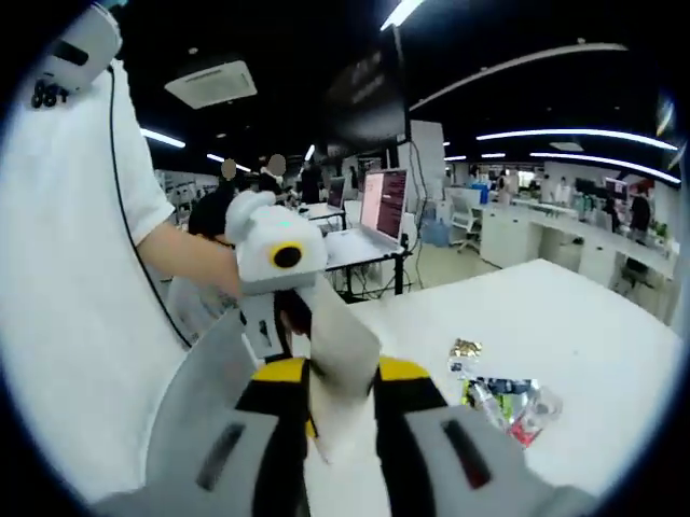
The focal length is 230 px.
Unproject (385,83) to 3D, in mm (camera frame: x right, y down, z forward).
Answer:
(102, -416, 417)

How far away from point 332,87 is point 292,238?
949 mm

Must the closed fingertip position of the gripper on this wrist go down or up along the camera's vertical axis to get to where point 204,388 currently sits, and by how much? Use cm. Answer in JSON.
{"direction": "down", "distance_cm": 10.4}

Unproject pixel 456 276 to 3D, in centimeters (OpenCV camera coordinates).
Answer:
(130.5, 22.2, 236.0)

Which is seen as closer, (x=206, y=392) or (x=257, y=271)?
(x=257, y=271)

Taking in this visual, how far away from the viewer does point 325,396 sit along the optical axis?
0.108 metres

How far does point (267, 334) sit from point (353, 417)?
3.69 inches

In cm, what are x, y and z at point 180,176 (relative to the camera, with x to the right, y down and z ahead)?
(-356.9, -178.2, 379.4)

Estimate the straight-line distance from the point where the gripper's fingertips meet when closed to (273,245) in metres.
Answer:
0.095

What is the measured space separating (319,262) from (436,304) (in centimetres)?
51.2

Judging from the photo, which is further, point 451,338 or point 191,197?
point 191,197

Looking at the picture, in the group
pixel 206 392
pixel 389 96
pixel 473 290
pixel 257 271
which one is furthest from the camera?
pixel 473 290

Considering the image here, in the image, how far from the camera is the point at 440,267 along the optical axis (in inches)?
104.59

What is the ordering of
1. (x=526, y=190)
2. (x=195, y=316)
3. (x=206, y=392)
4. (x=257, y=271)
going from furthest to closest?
(x=526, y=190), (x=195, y=316), (x=206, y=392), (x=257, y=271)

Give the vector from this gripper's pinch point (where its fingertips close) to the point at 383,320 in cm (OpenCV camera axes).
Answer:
(9.1, 10.6, 42.6)

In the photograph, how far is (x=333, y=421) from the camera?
0.110 meters

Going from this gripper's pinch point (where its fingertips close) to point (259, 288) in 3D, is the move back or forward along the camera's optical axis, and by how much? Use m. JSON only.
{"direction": "forward", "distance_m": 0.054}

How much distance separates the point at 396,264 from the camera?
2.785 ft

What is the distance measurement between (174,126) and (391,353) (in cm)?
462.6

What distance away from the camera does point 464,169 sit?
461.9cm

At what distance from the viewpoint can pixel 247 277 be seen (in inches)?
6.68

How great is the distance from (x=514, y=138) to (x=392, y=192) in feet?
17.329

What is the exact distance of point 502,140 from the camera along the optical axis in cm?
371.1

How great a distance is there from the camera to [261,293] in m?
0.188

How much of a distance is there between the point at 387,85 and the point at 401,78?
6.3 cm

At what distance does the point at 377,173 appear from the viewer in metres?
0.780

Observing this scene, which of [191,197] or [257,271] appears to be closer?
[257,271]
